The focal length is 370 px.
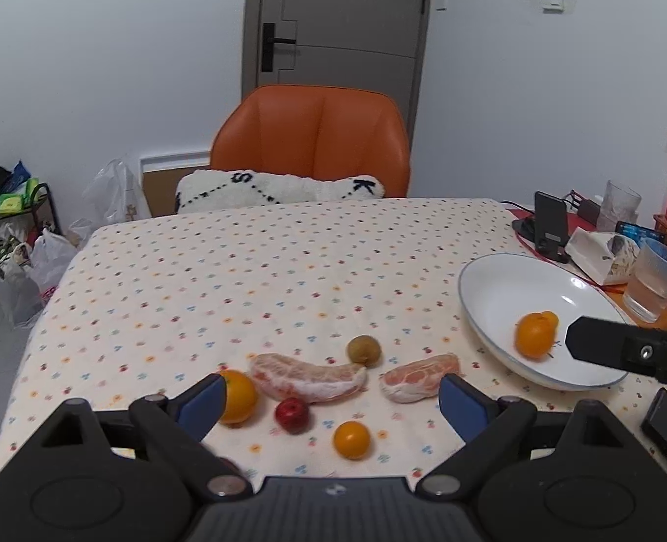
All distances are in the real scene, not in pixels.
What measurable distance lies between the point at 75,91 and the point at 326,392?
5.776 ft

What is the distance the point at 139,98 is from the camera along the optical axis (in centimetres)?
134.6

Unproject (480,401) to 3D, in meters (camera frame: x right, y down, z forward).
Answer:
(0.047, 0.041, 0.105)

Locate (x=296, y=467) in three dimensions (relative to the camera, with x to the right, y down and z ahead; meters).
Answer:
(-0.024, 0.126, 0.212)

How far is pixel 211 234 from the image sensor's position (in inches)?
18.22

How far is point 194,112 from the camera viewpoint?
1.474 meters

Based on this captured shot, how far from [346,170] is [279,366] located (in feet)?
2.171

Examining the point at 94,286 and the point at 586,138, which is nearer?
the point at 94,286

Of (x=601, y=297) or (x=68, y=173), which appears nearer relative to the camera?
(x=601, y=297)

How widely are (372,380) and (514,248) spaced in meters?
0.347

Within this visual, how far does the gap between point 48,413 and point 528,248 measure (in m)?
0.621

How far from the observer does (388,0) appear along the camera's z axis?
1393 mm

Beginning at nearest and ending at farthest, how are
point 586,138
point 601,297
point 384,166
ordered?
1. point 601,297
2. point 384,166
3. point 586,138

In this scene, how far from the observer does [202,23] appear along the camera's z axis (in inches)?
49.26

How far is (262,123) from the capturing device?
0.829m

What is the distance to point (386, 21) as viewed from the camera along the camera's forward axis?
1.458 meters

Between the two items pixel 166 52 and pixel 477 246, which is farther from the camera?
pixel 166 52

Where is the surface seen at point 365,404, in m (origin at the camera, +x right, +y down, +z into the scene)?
(0.024, 0.099, 0.260)

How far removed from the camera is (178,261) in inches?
15.98

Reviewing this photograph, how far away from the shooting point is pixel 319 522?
48 millimetres

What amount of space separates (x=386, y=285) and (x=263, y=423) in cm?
20.5

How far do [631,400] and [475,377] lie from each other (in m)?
0.182

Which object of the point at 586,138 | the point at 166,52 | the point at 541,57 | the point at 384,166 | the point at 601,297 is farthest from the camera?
the point at 166,52
